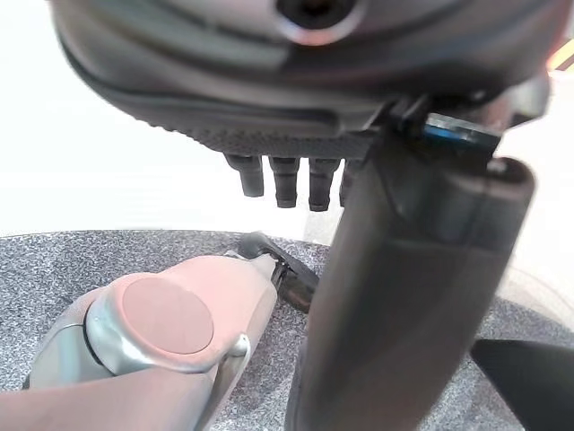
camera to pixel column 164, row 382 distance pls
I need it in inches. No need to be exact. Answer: 5in
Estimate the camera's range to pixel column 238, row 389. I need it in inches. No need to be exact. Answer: 19in
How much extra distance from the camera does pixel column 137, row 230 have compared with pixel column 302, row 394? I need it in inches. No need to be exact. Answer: 15in
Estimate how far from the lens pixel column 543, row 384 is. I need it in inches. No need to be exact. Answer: 15in
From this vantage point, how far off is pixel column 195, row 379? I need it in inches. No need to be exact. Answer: 6in
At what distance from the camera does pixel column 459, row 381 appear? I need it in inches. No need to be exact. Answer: 21in
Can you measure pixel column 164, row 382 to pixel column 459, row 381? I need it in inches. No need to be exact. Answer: 23in
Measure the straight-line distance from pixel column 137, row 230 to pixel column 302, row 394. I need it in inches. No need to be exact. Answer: 19in
